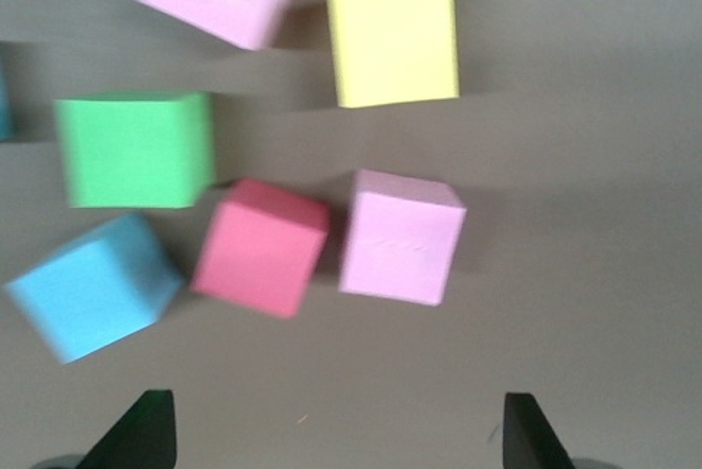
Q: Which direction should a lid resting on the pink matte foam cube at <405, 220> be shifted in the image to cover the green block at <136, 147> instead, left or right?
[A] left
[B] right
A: [A] left
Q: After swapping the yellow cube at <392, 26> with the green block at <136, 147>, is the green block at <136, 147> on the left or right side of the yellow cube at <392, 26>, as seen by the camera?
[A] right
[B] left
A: [A] right
